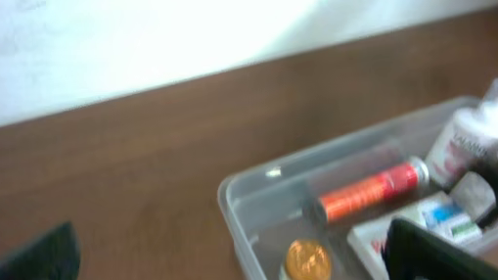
If the gripper moves 8 cm in the direction it points, is it still short of the container @ (267,195), or not?
Yep
Sideways move to line up with the container @ (267,195), please.
Right: 3.3 cm
